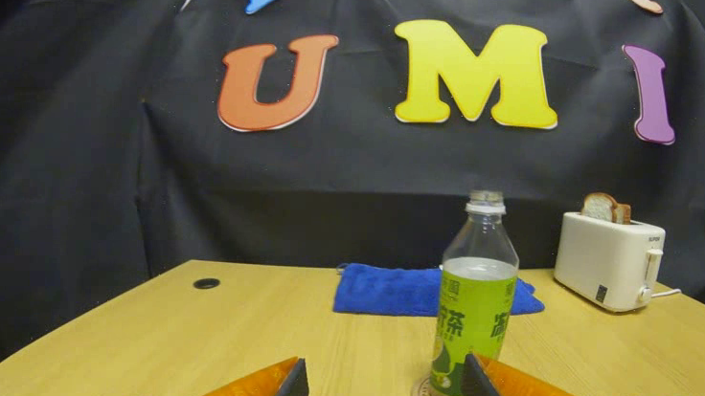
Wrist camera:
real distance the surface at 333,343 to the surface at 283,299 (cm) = 16.1
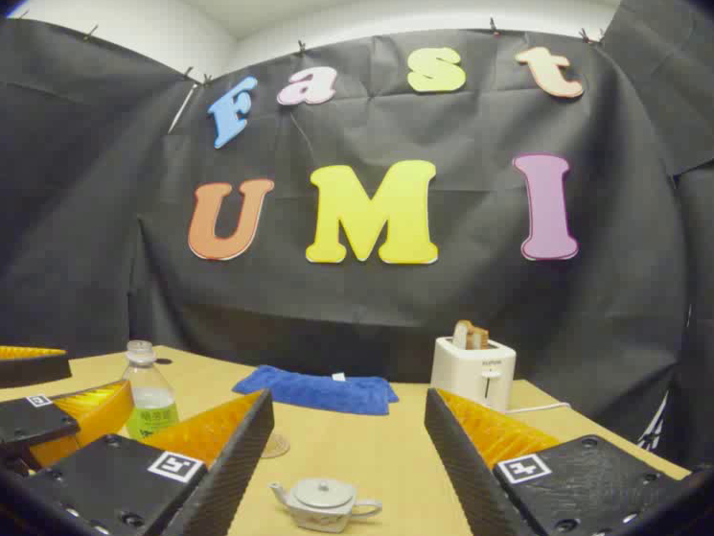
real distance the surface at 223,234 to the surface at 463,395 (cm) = 84.3
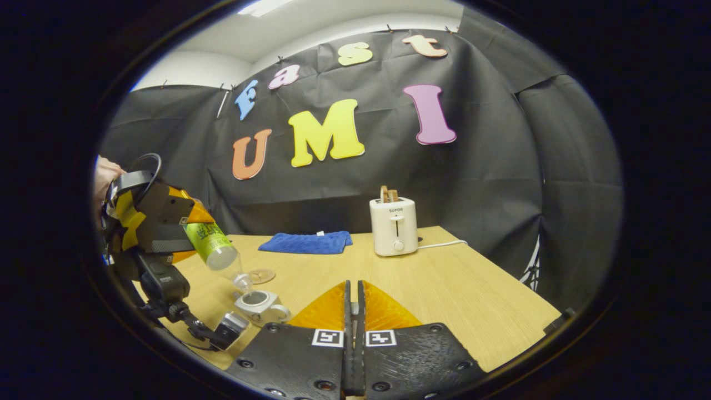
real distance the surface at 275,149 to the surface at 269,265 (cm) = 64.9
